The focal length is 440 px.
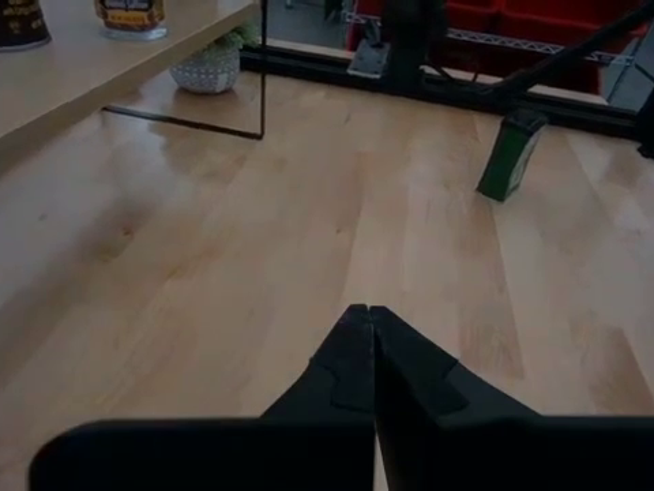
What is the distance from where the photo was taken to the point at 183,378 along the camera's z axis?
26.6 centimetres

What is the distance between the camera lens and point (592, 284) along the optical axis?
373 millimetres

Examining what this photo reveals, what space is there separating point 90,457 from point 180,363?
25.4 centimetres

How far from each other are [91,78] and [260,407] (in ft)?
0.656

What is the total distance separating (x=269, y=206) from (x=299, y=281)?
10.0 centimetres

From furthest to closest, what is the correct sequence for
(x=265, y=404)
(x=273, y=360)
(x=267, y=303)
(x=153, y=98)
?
(x=153, y=98)
(x=267, y=303)
(x=273, y=360)
(x=265, y=404)

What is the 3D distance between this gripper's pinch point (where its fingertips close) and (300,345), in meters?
0.192

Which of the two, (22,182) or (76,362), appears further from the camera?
(22,182)

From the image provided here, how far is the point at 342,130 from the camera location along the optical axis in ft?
1.807

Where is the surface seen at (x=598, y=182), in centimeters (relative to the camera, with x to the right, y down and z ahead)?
(32.4, -7.6, 51.9)

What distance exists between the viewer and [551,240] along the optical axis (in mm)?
416

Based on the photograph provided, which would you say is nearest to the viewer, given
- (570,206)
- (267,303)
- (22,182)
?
(267,303)

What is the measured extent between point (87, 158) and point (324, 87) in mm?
351

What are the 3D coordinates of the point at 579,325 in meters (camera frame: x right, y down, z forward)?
(0.194, 0.061, 0.334)

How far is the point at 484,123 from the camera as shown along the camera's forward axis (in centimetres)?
61.6

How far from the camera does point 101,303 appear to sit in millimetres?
303

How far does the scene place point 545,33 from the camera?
66.63 inches

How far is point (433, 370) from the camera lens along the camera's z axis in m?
0.071

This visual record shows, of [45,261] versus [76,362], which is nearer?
[76,362]

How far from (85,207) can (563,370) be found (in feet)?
1.308

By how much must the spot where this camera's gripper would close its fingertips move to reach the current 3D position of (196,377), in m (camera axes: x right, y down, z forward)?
(-0.091, 0.060, 0.158)

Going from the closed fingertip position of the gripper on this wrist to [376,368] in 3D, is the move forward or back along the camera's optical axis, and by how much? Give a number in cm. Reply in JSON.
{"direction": "back", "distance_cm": 3.3}

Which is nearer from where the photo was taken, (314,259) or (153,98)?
(314,259)

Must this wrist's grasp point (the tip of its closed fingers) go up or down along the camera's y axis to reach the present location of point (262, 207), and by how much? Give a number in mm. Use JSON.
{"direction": "up", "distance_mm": 54}

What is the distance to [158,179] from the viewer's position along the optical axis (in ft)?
1.397

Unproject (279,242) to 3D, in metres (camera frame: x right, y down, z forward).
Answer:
(-0.040, -0.003, 0.372)

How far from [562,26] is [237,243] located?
181.6cm
